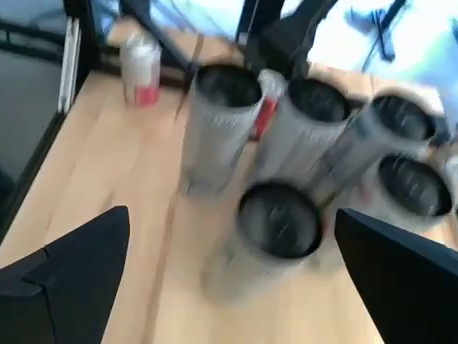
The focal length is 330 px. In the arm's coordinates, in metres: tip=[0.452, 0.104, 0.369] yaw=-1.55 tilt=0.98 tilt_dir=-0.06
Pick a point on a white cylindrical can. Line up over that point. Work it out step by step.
White cylindrical can: at (314, 109)
Going straight down, the gripper lands at: (189, 326)
Offset right in the picture ≈ 0.077 m
Offset up in the picture ≈ 0.127 m
Picture right, in the arm's axes = (cos(yaw), sin(yaw)) = (cos(-1.55), sin(-1.55)) = (0.021, -1.000)
Picture up, in the arm's axes = (-sin(yaw), cos(yaw)) = (1.000, 0.021)
Move = offset right · picture right + offset up · picture up = 0.077 · (0.021, -1.000) + 0.127 · (1.000, 0.021) = (0.129, -0.074) m
New position = tip + move = (0.452, 0.104) + (0.129, -0.074) = (0.581, 0.030) m
Distance to move = √(0.129² + (-0.074)²) = 0.149 m
Lined up to begin with (within 0.02 m)? 0.149 ≥ 0.02, so no
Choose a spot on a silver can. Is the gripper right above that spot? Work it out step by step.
Silver can: at (271, 242)
Going straight down, the gripper lands at: (189, 326)
Offset right in the picture ≈ 0.044 m
Offset up in the picture ≈ 0.034 m
Picture right, in the arm's axes = (cos(yaw), sin(yaw)) = (cos(-1.55), sin(-1.55)) = (0.021, -1.000)
Picture up, in the arm's axes = (-sin(yaw), cos(yaw)) = (1.000, 0.021)
Move = offset right · picture right + offset up · picture up = 0.044 · (0.021, -1.000) + 0.034 · (1.000, 0.021) = (0.035, -0.043) m
New position = tip + move = (0.452, 0.104) + (0.035, -0.043) = (0.487, 0.061) m
Distance to move = √(0.035² + (-0.043)²) = 0.055 m
Lined up (within 0.02 m)? 0.055 ≥ 0.02, so no
